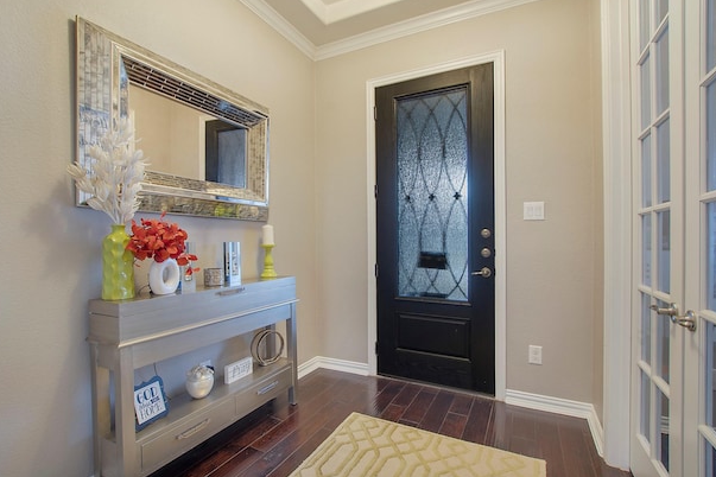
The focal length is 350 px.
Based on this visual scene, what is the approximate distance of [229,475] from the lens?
5.32 feet

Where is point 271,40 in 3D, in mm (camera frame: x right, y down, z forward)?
(-642, -1461, 2549)

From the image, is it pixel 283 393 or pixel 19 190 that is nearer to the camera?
pixel 19 190

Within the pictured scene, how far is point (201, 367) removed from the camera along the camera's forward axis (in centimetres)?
181

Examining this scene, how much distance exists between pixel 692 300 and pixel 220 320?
1862 mm

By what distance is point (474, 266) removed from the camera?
246cm

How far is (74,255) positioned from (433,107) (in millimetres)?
2354

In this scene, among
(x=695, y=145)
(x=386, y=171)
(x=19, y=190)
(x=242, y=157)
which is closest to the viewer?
(x=695, y=145)

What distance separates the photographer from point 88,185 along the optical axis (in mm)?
1359

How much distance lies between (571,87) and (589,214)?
813mm

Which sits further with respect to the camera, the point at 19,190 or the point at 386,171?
the point at 386,171

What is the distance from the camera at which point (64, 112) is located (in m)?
1.40

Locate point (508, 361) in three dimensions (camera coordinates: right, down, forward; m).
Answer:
(1.03, 0.84, 2.38)

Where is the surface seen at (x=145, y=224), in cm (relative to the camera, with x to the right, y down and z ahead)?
(-94, -6, 151)

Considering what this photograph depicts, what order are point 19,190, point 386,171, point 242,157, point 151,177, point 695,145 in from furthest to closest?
point 386,171 → point 242,157 → point 151,177 → point 19,190 → point 695,145

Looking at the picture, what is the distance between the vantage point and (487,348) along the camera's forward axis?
2.43 meters

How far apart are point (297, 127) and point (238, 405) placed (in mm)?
2050

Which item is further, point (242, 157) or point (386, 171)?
point (386, 171)

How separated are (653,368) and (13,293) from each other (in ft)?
8.13

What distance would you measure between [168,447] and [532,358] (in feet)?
7.07

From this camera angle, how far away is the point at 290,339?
2.33 meters

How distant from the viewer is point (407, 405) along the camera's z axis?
2314 mm

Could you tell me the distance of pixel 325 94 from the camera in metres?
3.01
